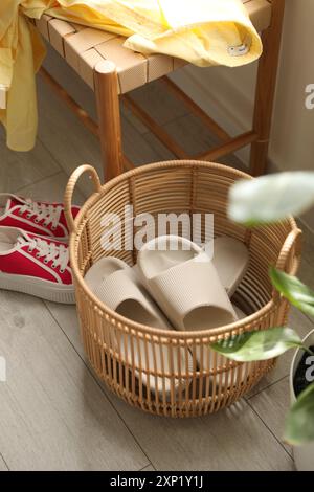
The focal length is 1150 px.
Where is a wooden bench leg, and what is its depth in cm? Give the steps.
Pixel: (109, 118)
Edge pixels: (105, 62), (113, 177)
Span in the image = √((113 − 105)² + (177 − 62)²) = 115 px
Real span ≈ 20.2 cm
Depth = focal length × real span / span in the image = 1150 × 20.2 / 115 = 202.0 cm
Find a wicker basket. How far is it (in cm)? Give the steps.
Pixel: (174, 343)
Edge pixels: (163, 163), (186, 415)
Span in the image = √((186 − 163)² + (415 − 163)²) = 253 px
Real span ≈ 43.9 cm
Depth = focal length × real span / span in the image = 1150 × 43.9 / 253 = 199.5 cm
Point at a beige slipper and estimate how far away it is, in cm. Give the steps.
Pixel: (141, 312)
Edge pixels: (102, 259), (175, 392)
Span in the image = √((175 − 102)² + (392 − 259)²) = 152 px
Real span ≈ 26.7 cm
Depth = focal length × real span / span in the image = 1150 × 26.7 / 152 = 202.0 cm
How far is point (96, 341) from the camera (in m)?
1.958
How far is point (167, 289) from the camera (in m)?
1.998
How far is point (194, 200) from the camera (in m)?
2.150
